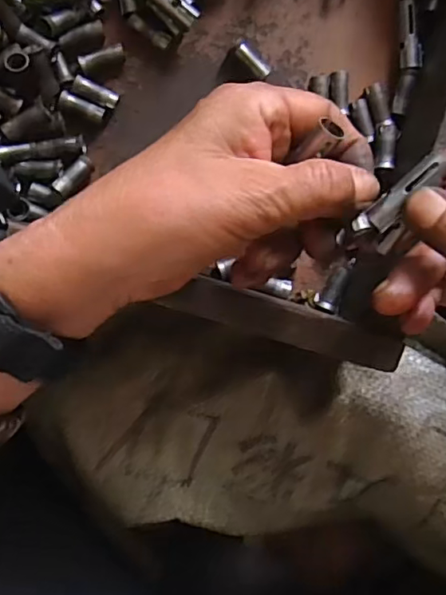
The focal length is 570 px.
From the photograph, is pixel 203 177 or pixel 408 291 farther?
pixel 408 291

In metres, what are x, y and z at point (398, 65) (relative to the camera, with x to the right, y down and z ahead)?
(0.096, -0.128, 0.305)

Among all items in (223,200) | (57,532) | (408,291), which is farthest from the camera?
(57,532)

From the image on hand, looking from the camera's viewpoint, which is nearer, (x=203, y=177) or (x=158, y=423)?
(x=203, y=177)

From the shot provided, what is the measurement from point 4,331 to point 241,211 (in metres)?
0.09

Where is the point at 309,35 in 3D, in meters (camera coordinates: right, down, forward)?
(0.048, -0.145, 0.305)

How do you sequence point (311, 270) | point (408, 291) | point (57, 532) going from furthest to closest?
point (57, 532), point (311, 270), point (408, 291)

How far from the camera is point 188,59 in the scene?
30.2 centimetres

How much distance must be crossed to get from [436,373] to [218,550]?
39.4 centimetres

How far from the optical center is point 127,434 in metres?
0.32

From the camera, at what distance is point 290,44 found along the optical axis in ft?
1.00

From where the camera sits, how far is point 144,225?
0.630 feet

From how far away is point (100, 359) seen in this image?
0.32 m

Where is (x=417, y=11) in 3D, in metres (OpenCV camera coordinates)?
(0.106, -0.155, 0.299)

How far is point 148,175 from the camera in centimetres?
19.6

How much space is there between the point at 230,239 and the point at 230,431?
0.16m

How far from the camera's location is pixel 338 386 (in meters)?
0.33

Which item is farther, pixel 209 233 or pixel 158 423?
pixel 158 423

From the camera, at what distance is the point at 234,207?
7.66 inches

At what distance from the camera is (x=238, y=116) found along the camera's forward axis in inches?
8.11

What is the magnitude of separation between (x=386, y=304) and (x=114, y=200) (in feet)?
0.36

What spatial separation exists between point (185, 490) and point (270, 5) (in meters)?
0.27
